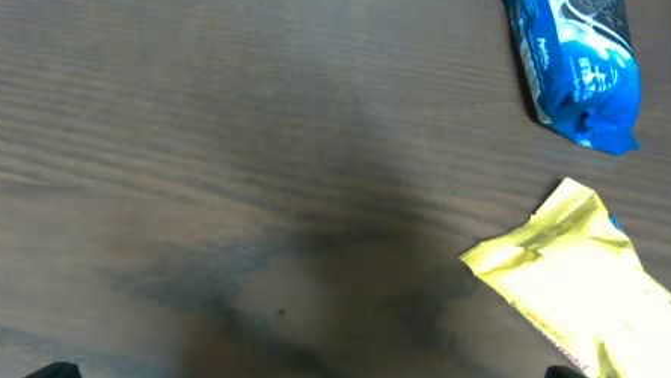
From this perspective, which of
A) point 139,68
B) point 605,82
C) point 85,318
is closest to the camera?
point 85,318

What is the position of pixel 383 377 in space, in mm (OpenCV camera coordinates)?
(19, 74, 190)

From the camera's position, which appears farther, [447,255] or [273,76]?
[273,76]

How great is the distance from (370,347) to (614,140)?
0.493 ft

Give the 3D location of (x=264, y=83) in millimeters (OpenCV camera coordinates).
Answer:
(-36, -52, 247)

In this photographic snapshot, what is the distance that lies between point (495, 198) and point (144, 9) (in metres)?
0.205

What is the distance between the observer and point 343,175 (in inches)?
8.97

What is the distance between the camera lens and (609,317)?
0.180 metres

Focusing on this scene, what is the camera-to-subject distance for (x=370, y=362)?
19.2 centimetres

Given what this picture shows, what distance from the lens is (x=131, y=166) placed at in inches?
8.66

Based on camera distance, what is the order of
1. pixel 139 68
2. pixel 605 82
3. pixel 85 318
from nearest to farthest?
1. pixel 85 318
2. pixel 605 82
3. pixel 139 68

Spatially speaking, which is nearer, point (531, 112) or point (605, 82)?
point (605, 82)

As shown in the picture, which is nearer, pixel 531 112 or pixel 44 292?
pixel 44 292

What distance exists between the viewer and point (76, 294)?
19.2 centimetres

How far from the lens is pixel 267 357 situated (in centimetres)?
18.9

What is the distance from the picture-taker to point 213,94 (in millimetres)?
241

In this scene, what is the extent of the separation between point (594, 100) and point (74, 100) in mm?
238

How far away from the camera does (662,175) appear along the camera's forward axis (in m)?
0.243

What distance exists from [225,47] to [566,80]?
0.163 meters

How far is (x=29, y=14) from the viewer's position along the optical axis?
0.832 ft

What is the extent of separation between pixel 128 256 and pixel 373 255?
4.10 inches

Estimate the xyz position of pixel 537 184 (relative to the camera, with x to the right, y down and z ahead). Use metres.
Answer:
(0.094, -0.002, 0.235)

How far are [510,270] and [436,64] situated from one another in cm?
11.7
